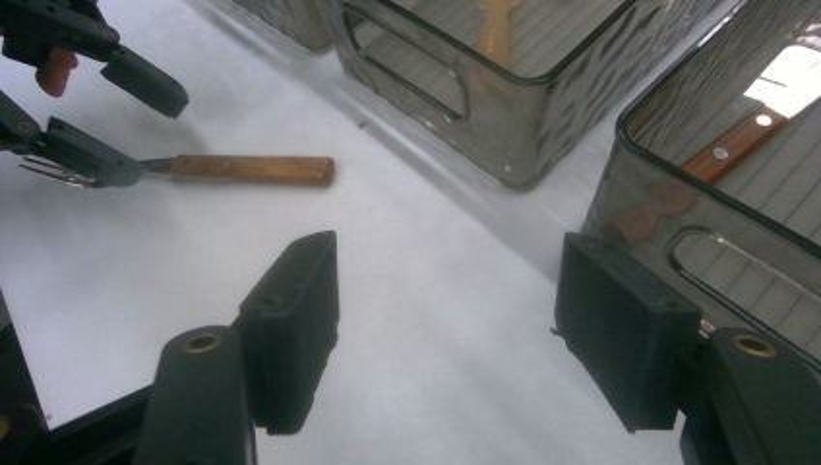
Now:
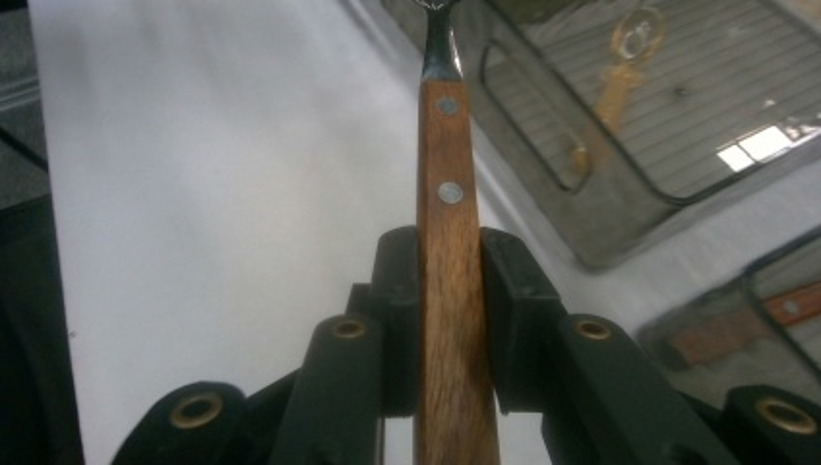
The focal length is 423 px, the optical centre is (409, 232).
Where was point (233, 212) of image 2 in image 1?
[171, 254]
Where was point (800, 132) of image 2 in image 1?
out of view
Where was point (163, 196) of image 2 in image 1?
[104, 263]
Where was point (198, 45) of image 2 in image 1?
[105, 116]
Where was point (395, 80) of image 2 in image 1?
[292, 82]
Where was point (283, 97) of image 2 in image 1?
[193, 135]
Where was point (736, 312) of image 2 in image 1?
[630, 166]
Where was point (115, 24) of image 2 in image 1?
hidden
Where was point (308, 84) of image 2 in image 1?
[213, 114]
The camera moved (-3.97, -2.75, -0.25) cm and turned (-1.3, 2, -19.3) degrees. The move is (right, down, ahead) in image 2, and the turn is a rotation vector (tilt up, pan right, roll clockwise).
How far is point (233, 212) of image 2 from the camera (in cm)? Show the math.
Match in image 1: (171, 254)
Lens distortion: small
Without the rotation = (171, 254) rotated by (1.3, -2, 19.3) degrees = (159, 161)
Shift in x = 159 - 233 = -74 px
Pixels from centre = 159 - 409 = -250 px
Depth = (focal length × move right - pixels from centre × move ahead) / shift = (423 × (-3.97) - (-250) × (-0.25)) / (-74) = (-1679.31 - 62.5) / (-74) = -1741.81 / (-74) = 23.5 cm
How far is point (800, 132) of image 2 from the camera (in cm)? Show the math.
Match in image 1: out of view, so can't triangulate
Depth ≈ 25.5 cm
